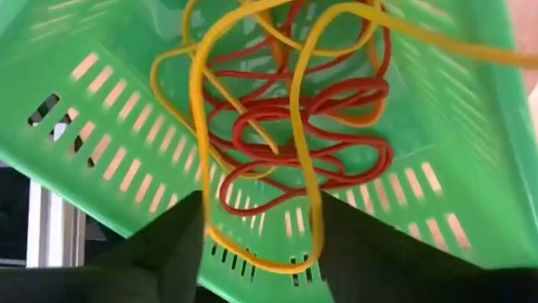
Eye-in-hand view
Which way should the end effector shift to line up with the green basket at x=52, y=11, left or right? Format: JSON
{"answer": "left"}
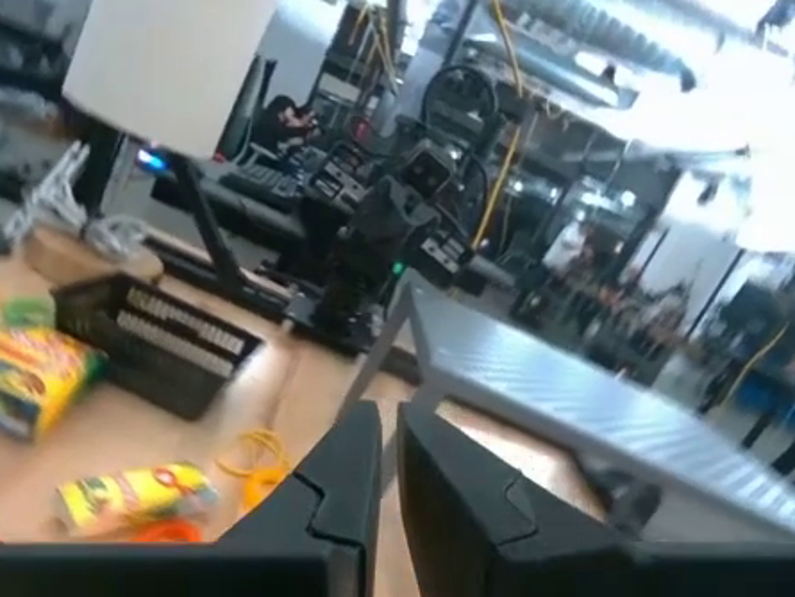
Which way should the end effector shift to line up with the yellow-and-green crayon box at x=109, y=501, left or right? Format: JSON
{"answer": "left"}
